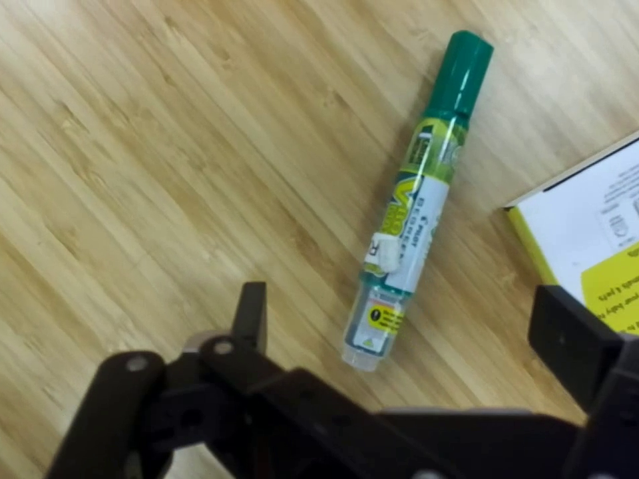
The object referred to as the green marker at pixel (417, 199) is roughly 13.2 centimeters long.
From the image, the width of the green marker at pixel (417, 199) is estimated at 1.9 centimeters.
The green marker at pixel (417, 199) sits 17.9 centimeters from the camera.
